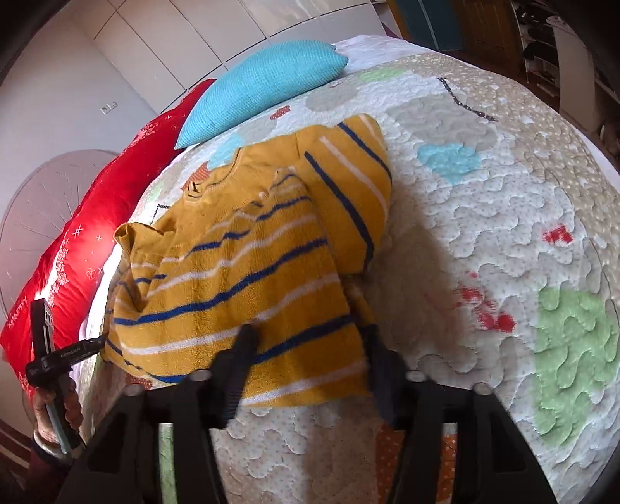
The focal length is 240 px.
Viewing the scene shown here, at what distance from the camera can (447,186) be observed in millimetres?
146

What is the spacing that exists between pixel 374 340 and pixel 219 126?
544mm

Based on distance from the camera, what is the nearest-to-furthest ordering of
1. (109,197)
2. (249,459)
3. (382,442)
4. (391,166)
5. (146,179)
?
(382,442), (249,459), (391,166), (109,197), (146,179)

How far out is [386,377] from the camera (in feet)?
0.252

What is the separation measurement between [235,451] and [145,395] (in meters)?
0.097

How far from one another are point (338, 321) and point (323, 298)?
13 mm

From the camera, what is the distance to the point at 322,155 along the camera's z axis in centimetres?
17.1

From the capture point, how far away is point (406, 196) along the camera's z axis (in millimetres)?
160

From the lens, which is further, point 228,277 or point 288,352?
point 228,277

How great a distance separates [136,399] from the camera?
0.189ft

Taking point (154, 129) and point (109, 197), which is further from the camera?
point (154, 129)

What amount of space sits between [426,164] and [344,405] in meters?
0.184

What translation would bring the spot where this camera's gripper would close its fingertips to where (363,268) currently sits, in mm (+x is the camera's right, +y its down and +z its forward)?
(31, -36, 3)

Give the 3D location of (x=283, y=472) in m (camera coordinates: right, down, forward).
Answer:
(-0.013, 0.121, 0.102)

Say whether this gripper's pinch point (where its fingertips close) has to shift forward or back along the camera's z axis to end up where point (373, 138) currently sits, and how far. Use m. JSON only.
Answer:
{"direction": "forward", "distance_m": 0.035}

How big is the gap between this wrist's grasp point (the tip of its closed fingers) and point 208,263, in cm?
7.6

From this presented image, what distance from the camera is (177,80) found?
1377 mm

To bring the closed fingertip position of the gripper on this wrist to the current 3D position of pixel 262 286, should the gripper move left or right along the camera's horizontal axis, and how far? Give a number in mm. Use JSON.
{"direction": "left", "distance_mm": 24}

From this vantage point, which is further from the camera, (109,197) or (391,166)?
(109,197)

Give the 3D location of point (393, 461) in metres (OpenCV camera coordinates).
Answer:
(0.043, 0.096, 0.083)

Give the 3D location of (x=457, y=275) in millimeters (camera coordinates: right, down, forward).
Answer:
(86, 5, 116)

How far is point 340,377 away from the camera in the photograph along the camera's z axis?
0.096 metres

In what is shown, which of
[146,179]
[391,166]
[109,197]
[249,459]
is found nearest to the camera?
[249,459]

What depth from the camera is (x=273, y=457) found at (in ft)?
0.358

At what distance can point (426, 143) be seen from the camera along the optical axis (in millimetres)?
175

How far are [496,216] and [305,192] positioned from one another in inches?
5.09

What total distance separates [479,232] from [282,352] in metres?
0.136
